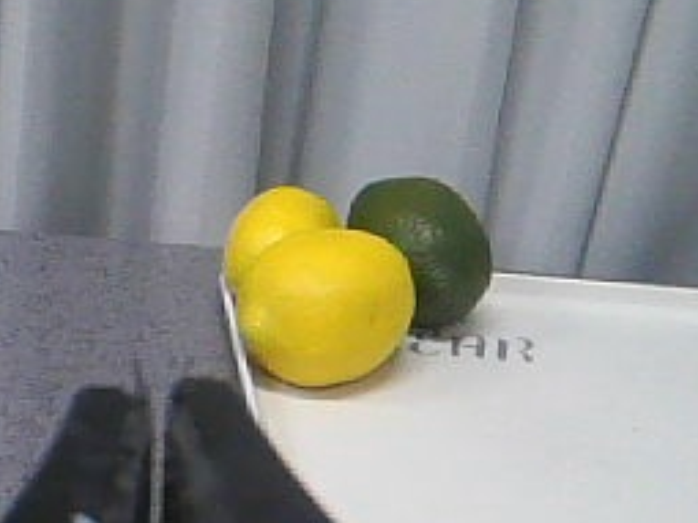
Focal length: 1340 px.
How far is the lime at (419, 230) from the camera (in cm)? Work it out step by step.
True span ≈ 7.3 cm
Edge pixels: (386, 179), (469, 308)
Apparent span = sqrt((469 - 386)^2 + (308 - 179)^2) = 153 px
Distance = focal length * true span / apparent span = 1340 * 7.3 / 153 = 63.9 cm
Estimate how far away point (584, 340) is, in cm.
64.1
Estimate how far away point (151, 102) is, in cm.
75.5
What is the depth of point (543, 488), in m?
0.493
